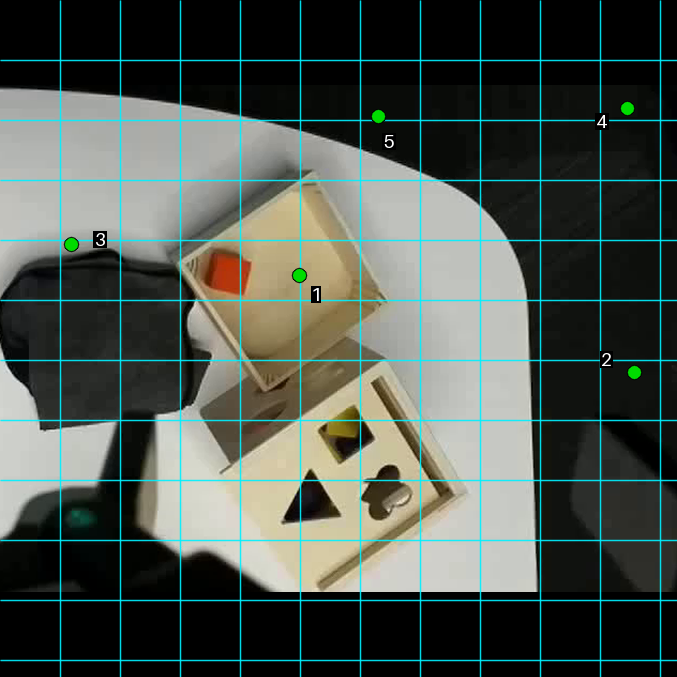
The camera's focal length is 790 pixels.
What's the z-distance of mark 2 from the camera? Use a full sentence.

The distance between the lens and mark 2 is 177.8 cm.

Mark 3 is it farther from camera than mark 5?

no

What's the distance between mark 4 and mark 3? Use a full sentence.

The distance separating mark 4 and mark 3 is roughly 132.5 cm.

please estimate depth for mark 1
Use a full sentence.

The camera sees mark 1 at a depth of 69.7 cm.

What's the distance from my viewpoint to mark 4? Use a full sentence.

The z-distance from the camera to mark 4 is 164.0 cm.

